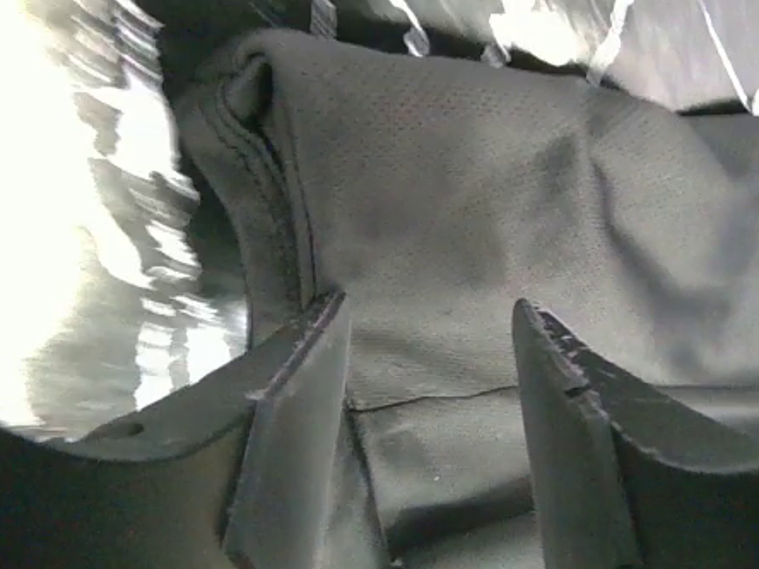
Question: How far in front of the end effector tip, along its axis, is the black cloth located at <573, 202> in inches? Roughly is fine. Number only.
Answer: 1

Question: pointing line of jaws within 0.7 inches of the black cloth located at <573, 202>
Answer yes or no.
Answer: No.

